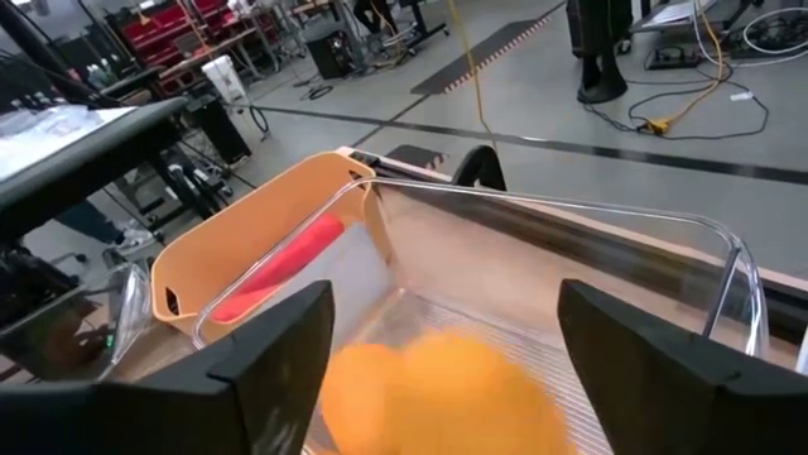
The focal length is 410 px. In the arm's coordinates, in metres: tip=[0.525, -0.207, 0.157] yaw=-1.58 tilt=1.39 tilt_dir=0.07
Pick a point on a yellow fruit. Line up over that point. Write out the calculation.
Yellow fruit: pixel (362, 365)
Going straight down, the gripper lands at: (500, 414)
Error right in the image: about -0.076 m
Error up in the image: about 0.071 m
Image right, in the arm's axes = (cos(yaw), sin(yaw)) = (cos(-1.58), sin(-1.58)) = (-0.009, -1.000)
Image up, in the arm's axes = (-sin(yaw), cos(yaw)) = (1.000, -0.009)
Move = error right * image right + error up * image up = -0.076 * (-0.009, -1.000) + 0.071 * (1.000, -0.009) = (0.072, 0.075) m
Goal = tip + move = (0.525, -0.207) + (0.072, 0.075) = (0.597, -0.132) m
Length of the move = sqrt(0.072^2 + 0.075^2) = 0.104 m
Lined up already (within 0.02 m)? 0.104 >= 0.02, so no
